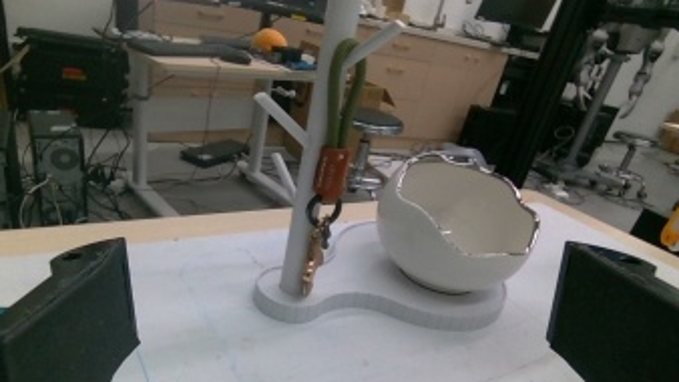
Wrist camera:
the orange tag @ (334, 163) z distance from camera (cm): 28.5
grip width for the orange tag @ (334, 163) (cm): 2.2
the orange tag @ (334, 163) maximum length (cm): 3.8
